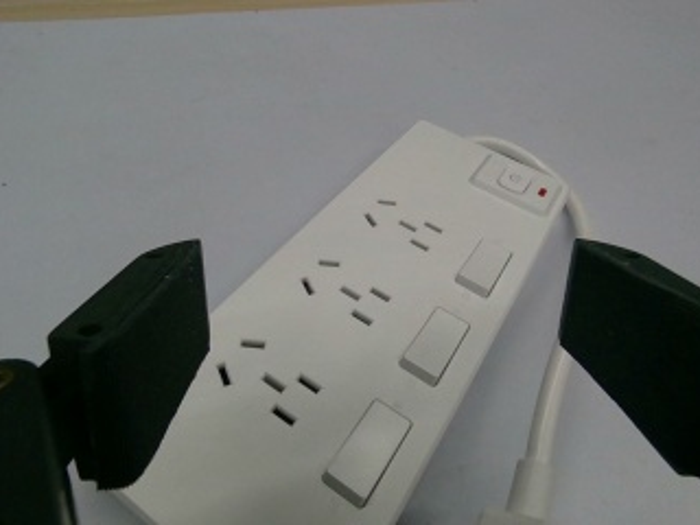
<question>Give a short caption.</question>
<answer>White power strip between black gripper fingers</answer>
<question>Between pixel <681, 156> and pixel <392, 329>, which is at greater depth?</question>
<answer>Pixel <681, 156>.</answer>
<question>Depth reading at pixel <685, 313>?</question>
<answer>Approx. 7.5 cm.</answer>
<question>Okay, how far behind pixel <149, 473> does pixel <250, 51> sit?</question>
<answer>Approx. 19.6 cm.</answer>
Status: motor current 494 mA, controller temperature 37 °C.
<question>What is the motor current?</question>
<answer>494 mA</answer>
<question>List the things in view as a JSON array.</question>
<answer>["power strip", "power cord", "gripper fingers", "tabletop"]</answer>
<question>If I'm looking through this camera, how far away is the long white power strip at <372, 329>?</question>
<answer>Approx. 16.7 cm.</answer>
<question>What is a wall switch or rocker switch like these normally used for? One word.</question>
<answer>Switching</answer>
